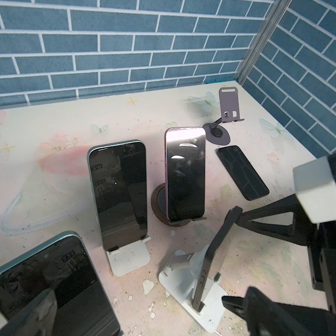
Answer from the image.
Question: Still short of the dark round stand near (158, 203) after the jaws advance 5.9 inches straight ahead? Yes or no?
Answer: Yes

Question: Does the dark round stand near (158, 203) lie left or right of the jaws? Tell me briefly.
Answer: Pretty sure it's right.

